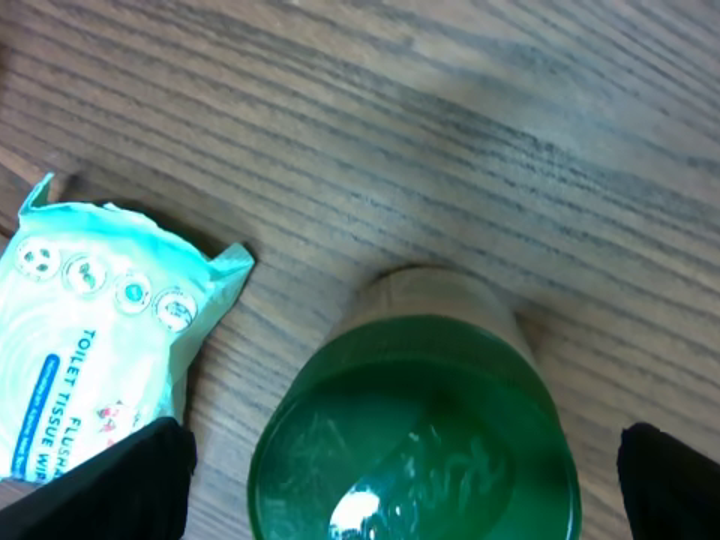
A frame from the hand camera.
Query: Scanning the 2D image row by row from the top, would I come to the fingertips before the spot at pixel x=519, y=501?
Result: yes
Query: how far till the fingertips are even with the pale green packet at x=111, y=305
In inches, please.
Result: 2.5
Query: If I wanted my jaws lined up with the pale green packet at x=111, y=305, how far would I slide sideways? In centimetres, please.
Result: 9.7 to the left
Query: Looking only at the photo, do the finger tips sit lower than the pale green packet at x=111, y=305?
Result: yes
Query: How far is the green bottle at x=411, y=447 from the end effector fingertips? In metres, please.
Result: 0.006
